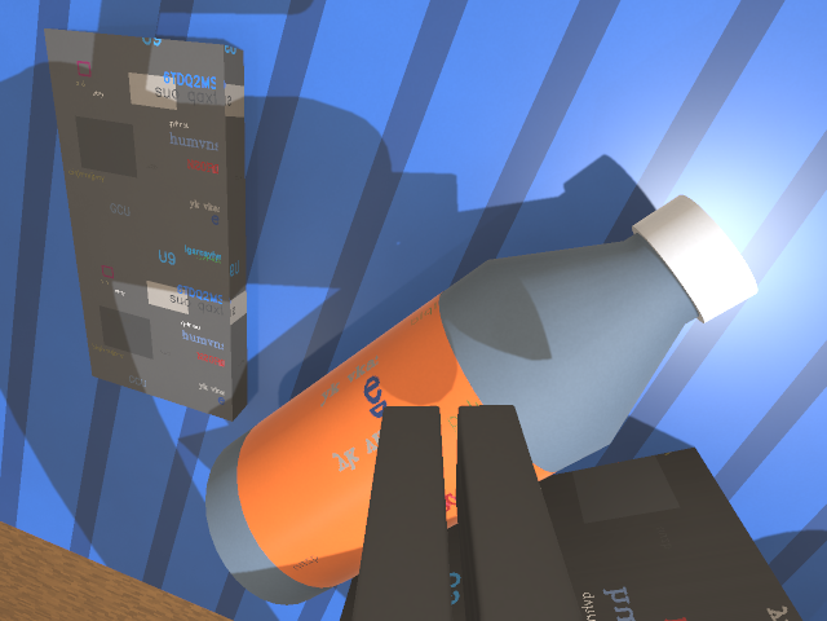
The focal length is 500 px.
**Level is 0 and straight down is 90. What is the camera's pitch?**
68 deg

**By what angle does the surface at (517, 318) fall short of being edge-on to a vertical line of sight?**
42 deg

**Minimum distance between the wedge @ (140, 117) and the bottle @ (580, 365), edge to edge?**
8 mm

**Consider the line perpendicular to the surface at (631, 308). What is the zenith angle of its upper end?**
32 deg

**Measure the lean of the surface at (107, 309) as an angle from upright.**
79 deg

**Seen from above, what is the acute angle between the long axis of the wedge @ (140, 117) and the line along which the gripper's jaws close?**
82 deg

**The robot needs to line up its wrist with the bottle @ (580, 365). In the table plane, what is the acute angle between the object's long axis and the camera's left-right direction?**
39 deg

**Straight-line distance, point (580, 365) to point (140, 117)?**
150 mm

